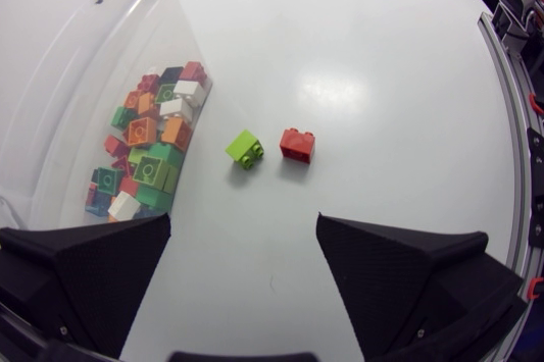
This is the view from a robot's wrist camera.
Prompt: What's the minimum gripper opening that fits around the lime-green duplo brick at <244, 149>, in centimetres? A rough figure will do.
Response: 3

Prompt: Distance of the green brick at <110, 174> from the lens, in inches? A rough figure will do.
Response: 7

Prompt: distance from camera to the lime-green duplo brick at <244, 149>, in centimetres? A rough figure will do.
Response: 23

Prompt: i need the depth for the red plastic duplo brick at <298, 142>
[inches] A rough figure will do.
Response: 9

